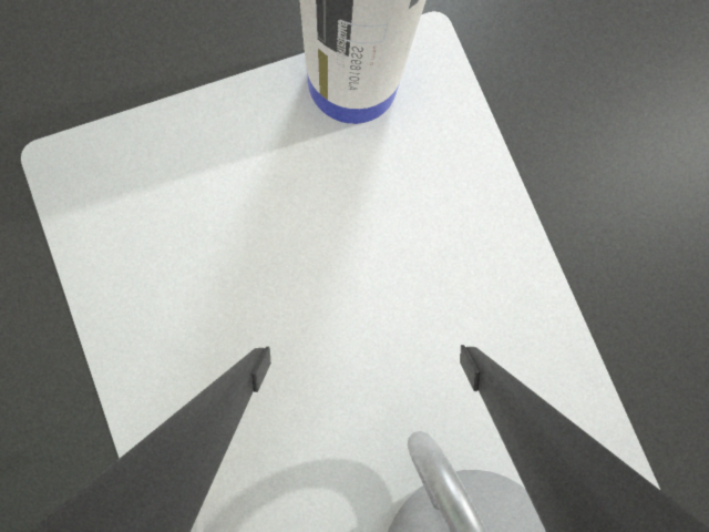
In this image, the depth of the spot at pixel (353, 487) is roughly eighteen centimetres.
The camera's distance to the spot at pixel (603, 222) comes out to twenty centimetres.
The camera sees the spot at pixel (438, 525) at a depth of fifteen centimetres.
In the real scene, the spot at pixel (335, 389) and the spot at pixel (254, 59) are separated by seventeen centimetres, point to point.
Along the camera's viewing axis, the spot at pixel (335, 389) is eighteen centimetres out.
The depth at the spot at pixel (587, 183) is twenty centimetres.
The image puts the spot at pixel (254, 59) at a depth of twenty centimetres.
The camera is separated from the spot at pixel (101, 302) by eighteen centimetres.
